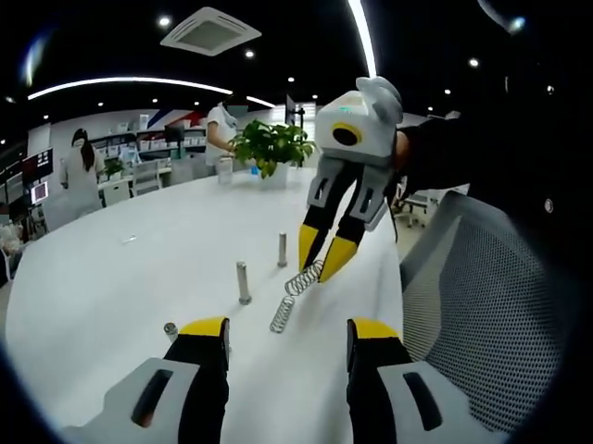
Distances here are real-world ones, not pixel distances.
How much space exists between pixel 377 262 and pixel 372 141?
9.77 inches

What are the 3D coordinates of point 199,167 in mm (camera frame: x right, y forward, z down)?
(-1591, 2968, -1044)

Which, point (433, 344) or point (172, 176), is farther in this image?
point (172, 176)

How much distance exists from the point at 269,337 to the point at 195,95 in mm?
6398

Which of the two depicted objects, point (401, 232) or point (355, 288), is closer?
point (355, 288)

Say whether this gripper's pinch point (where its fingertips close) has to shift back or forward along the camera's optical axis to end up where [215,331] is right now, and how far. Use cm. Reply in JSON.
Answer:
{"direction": "back", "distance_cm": 3.1}

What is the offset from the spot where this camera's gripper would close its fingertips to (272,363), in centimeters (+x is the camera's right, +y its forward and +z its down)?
(-2.3, 4.2, 7.2)

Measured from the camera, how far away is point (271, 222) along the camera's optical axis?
0.503 m

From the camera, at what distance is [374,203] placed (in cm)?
17.4

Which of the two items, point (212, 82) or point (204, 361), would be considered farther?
point (212, 82)

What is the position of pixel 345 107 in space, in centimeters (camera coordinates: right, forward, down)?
(4.4, 13.8, -10.2)

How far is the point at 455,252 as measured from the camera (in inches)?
8.15

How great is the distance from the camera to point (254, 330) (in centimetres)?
19.6

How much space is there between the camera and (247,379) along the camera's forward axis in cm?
13.7

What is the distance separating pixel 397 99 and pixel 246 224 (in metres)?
0.430

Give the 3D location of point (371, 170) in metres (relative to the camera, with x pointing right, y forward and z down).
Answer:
(0.079, 0.182, -0.059)

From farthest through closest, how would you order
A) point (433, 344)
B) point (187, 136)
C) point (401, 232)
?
point (187, 136) > point (401, 232) > point (433, 344)

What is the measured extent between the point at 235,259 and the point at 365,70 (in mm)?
4686

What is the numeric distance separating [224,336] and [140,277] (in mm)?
283

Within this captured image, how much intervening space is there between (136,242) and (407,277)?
1.932 ft

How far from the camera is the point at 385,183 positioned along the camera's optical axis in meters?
0.173

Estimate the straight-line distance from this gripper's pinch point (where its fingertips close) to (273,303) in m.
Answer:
0.132

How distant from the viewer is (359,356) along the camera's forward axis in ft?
0.211

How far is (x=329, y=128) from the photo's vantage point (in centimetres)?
15.6

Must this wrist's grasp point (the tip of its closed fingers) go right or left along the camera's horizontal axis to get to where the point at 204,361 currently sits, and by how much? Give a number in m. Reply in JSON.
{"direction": "left", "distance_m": 0.041}

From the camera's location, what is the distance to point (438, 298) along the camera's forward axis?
199 mm

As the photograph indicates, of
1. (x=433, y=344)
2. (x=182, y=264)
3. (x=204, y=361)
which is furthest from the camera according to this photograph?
(x=182, y=264)
